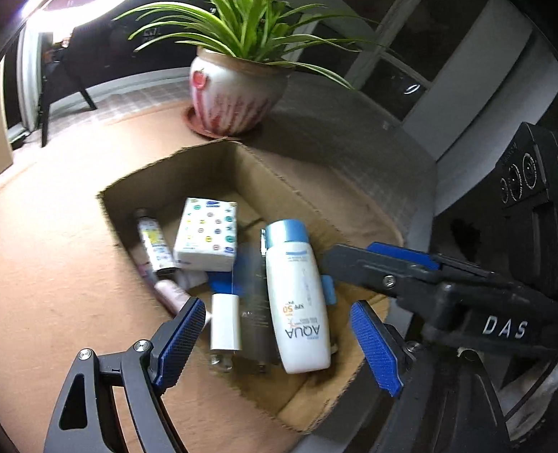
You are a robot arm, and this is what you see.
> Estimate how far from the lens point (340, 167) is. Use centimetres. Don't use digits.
forty-four centimetres
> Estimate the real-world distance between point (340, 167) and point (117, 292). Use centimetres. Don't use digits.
forty-four centimetres
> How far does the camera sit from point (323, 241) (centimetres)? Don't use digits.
twenty-three centimetres
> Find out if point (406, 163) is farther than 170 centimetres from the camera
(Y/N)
N
